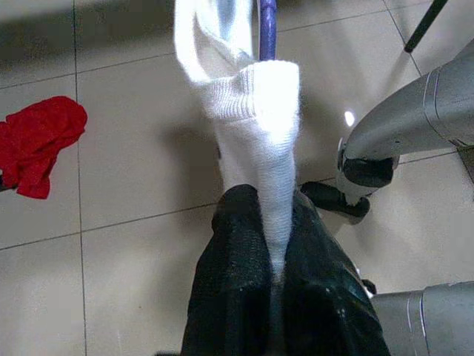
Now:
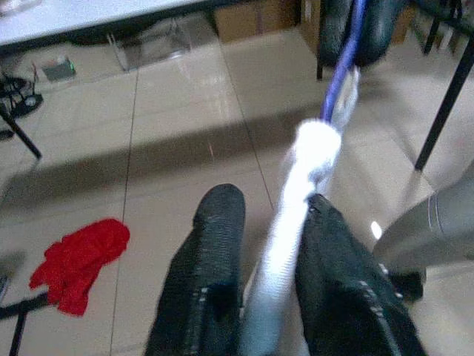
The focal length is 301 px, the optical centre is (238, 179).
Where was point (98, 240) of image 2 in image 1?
[51, 121]
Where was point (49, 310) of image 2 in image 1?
[9, 194]
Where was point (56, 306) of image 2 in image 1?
[15, 190]
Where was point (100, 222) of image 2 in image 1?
[50, 101]
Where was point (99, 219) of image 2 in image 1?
[48, 96]
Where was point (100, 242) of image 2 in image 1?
[53, 123]
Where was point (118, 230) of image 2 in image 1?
[72, 110]
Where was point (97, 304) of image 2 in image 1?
[60, 187]
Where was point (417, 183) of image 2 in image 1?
[403, 66]
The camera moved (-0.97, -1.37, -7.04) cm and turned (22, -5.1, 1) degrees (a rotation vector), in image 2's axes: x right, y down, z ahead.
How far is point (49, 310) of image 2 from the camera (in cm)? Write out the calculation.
Match in image 1: (9, 194)
Lens distortion: small
With the camera's turn undone = (9, 194) rotated by (-22, 5.1, -1) degrees = (30, 317)
Disparity in x = 30 - 49 = -19 px
Pixels from centre = 30 - 238 = -208 px
Depth = (focal length * move right - pixels from centre * move ahead) / disparity = (301 * (-0.97) - (-208) * (-7.04)) / (-19) = (-291.97 - 1464.32) / (-19) = -1756.29 / (-19) = 92.4 cm
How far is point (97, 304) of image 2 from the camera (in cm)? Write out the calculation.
Match in image 1: (60, 187)
Lens distortion: small
With the camera's turn undone = (60, 187) rotated by (-22, 5.1, -1) degrees = (82, 310)
Disparity in x = 82 - 97 = -15 px
Pixels from centre = 82 - 238 = -156 px
Depth = (focal length * move right - pixels from centre * move ahead) / disparity = (301 * (-0.97) - (-156) * (-7.04)) / (-15) = (-291.97 - 1098.24) / (-15) = -1390.21 / (-15) = 92.7 cm
